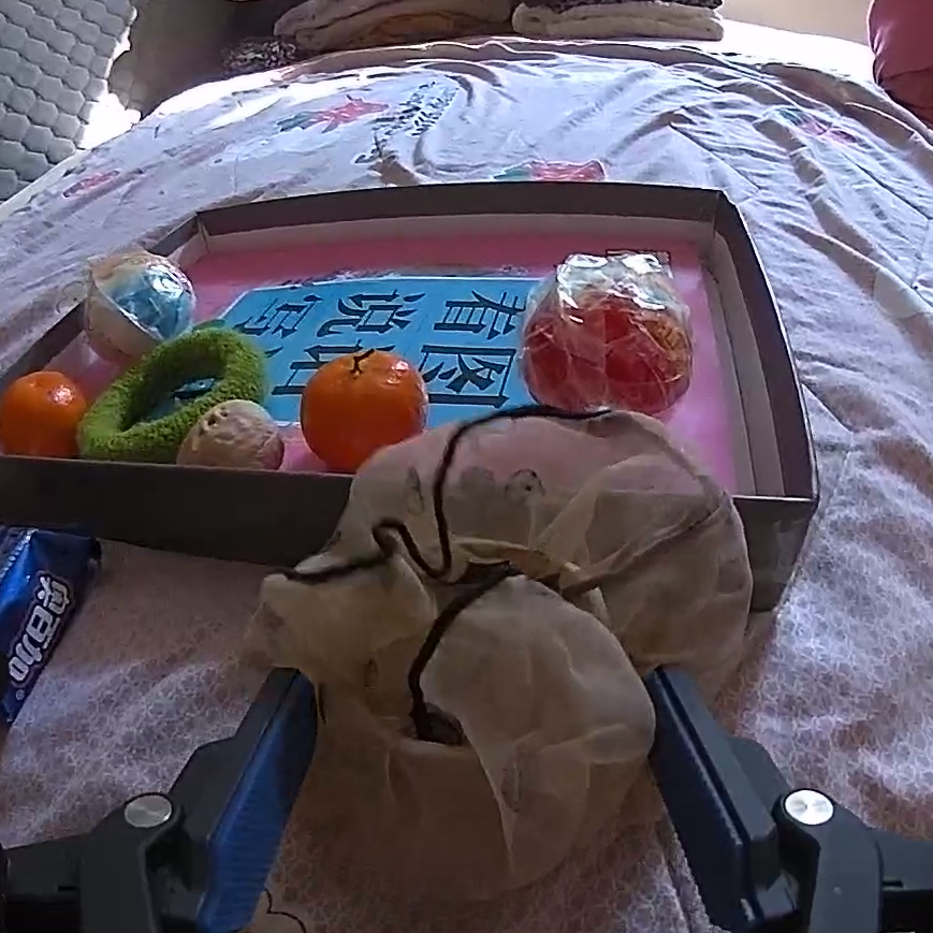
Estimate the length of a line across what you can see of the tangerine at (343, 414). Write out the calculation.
Physical span ≈ 3.9 cm
Endpoints: (305, 438), (416, 371)
Apparent span = √((416 - 305)² + (438 - 371)²) = 130 px
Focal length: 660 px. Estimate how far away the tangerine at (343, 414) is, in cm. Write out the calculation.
Distance from the camera = focal length · physical span / apparent span = 660 · 3.9 / 130 = 19.8 cm
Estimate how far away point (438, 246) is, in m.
0.32
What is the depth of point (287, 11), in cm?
102.1
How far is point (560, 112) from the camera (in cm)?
49.9
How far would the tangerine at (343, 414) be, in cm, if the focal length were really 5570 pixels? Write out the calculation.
Distance from the camera = focal length · physical span / apparent span = 5570 · 3.9 / 130 = 167.1 cm
